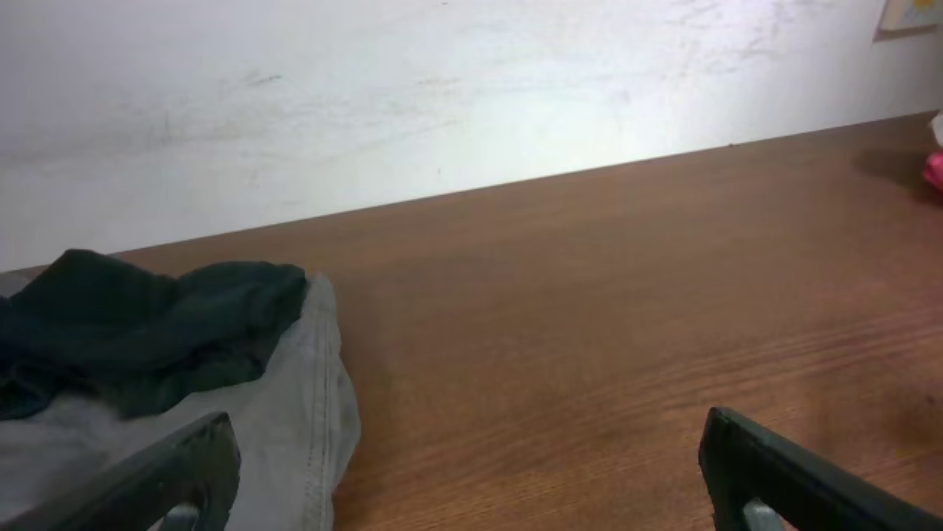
[request] Sideways adjustment for the grey garment near (292,407)? Roughly is fine.
[reply] Something like 4 inches to the left.
[request] What's the depth to the dark garment near (115,329)? Roughly is fine.
[reply] The dark garment near (115,329) sits about 11 inches away.
[request] Could you work out how far sideways the hand must move to line up with the dark garment near (115,329)? Roughly is fine.
[reply] Looks like 8 inches to the left.
[request] How much further along its pointing direction must the tool tip go to reach the level of the grey garment near (292,407)? Roughly is fine.
[reply] That'd be 5 inches.
